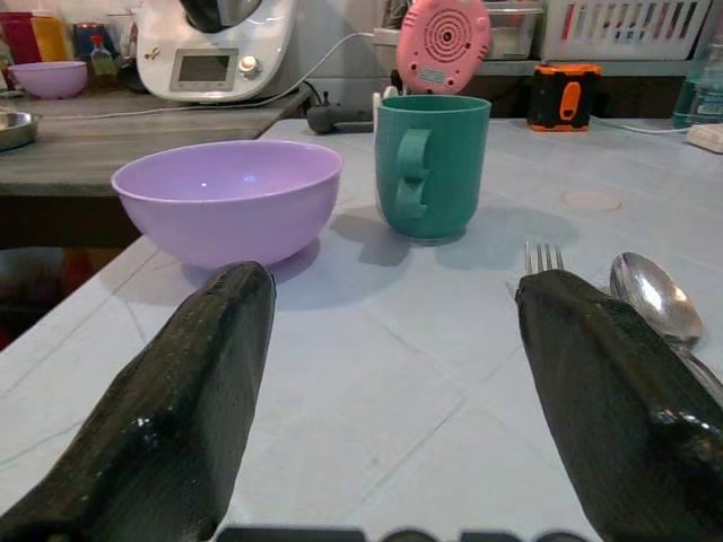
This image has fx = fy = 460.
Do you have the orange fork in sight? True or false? False
Give a pixel on the fork, and its distance along the optical axis in inches. (541, 259), 12.4 inches
